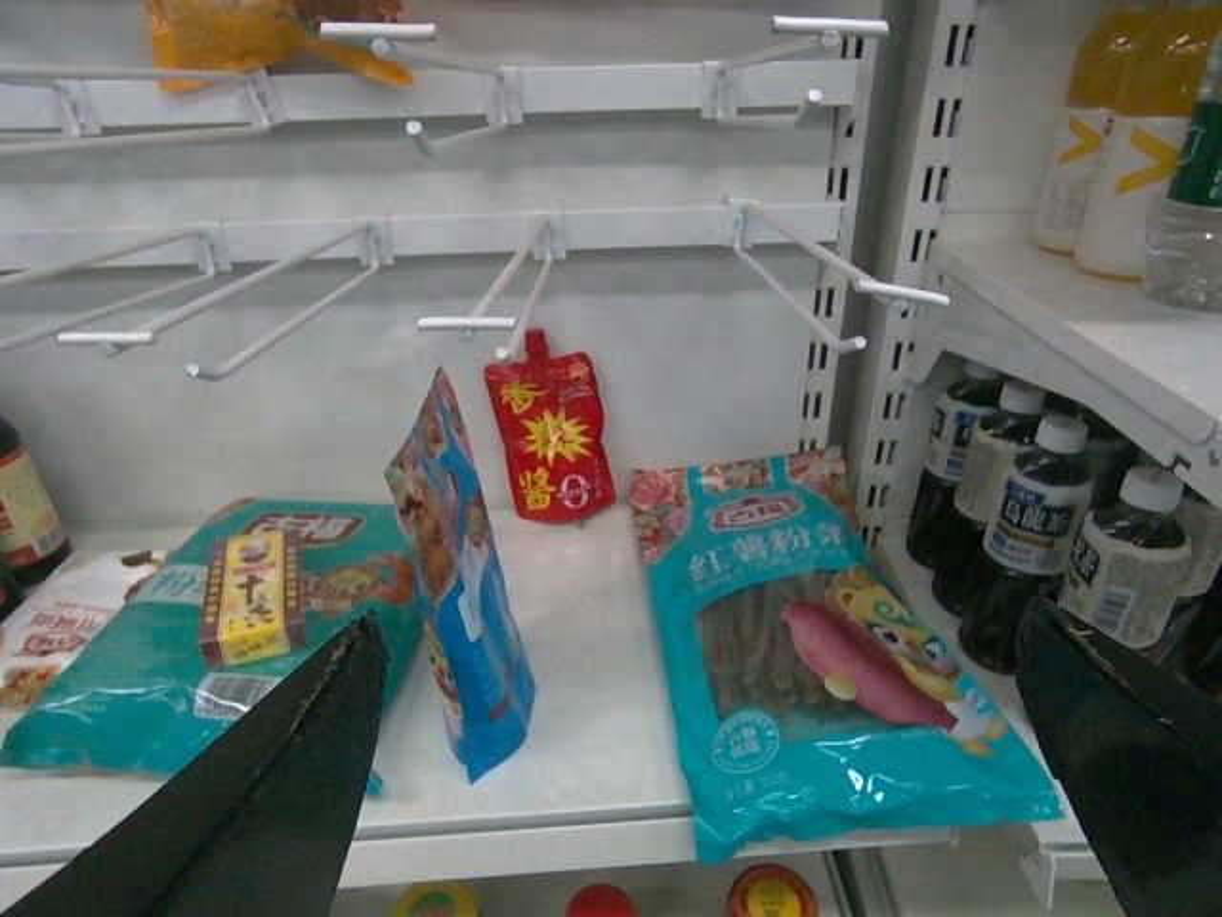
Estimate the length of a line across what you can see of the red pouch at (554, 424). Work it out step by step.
Physical size ~ 9.4 cm
Edges: (500, 437), (602, 413)
Size in the image = sqrt((602 - 500)**2 + (437 - 413)**2) = 105 px
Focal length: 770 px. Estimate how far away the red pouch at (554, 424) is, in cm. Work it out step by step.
Distance = focal length * physical size / size in the image = 770 * 9.4 / 105 = 68.9 cm
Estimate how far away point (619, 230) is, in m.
0.598
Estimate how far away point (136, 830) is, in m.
0.065
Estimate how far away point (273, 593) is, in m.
0.504
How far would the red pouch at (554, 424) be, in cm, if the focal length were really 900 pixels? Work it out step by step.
Distance = focal length * physical size / size in the image = 900 * 9.4 / 105 = 80.6 cm
